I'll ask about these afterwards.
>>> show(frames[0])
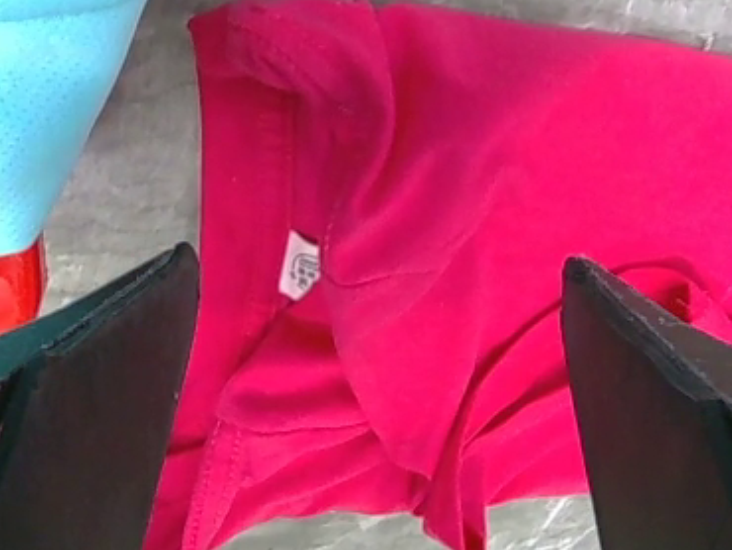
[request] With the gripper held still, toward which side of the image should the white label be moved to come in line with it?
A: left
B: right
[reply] B
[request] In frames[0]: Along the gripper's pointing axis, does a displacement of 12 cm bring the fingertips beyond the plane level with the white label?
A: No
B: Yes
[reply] B
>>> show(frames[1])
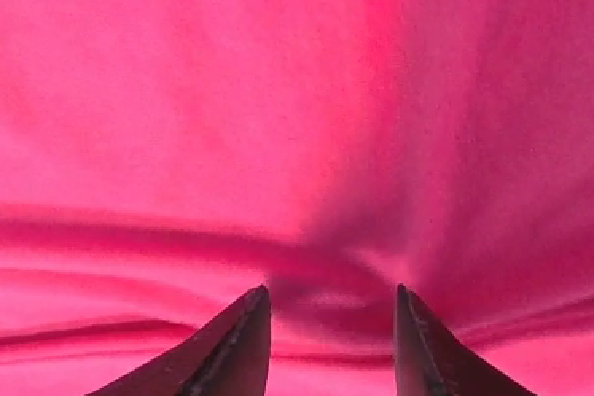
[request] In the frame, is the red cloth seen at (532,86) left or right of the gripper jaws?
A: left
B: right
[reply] B
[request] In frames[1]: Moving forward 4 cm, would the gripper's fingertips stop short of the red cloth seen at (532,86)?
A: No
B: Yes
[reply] A
